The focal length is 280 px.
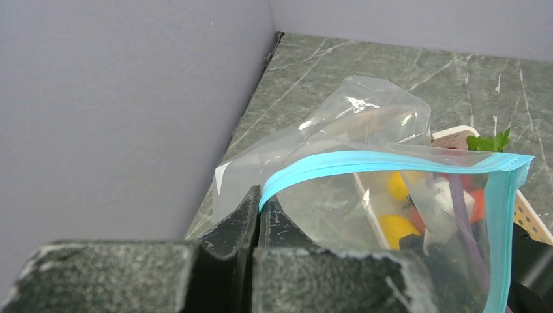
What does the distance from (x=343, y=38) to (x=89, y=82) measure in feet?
1.928

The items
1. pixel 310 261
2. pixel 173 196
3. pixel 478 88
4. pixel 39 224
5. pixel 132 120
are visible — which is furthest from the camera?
pixel 478 88

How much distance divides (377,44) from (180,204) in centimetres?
58.3

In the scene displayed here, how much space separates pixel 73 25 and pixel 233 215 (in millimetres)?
327

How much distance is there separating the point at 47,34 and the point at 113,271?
1.152 ft

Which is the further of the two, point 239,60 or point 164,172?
point 239,60

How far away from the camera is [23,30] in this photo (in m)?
0.260

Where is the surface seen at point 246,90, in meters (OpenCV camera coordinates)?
(-0.072, -0.168, 0.704)

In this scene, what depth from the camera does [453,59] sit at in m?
0.620

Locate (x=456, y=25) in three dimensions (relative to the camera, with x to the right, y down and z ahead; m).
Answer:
(0.380, -0.278, 0.584)

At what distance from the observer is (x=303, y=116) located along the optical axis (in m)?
0.626

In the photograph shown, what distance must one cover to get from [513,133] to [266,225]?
2.056ft

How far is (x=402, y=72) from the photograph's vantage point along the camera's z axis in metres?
0.631

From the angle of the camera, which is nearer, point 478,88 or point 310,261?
point 310,261

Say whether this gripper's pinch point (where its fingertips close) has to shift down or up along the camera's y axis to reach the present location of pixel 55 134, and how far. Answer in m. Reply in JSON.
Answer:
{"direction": "up", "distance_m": 0.044}

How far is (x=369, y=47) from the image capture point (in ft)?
2.231

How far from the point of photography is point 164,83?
44.1cm

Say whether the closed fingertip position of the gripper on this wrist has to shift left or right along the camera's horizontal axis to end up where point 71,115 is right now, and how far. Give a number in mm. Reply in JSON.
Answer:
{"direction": "left", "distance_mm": 228}

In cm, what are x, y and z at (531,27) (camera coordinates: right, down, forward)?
(49.2, -25.2, 53.6)

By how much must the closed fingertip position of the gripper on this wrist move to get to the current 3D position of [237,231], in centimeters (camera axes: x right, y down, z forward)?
(-0.6, 0.5, -6.2)

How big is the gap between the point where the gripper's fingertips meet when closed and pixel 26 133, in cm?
28.3

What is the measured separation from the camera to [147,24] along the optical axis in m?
0.384

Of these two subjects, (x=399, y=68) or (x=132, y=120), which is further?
(x=399, y=68)

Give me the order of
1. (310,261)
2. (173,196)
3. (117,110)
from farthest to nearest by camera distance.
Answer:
(173,196)
(117,110)
(310,261)

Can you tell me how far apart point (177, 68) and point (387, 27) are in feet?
1.597

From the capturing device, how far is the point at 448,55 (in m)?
0.628

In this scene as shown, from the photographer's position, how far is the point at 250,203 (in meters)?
0.115
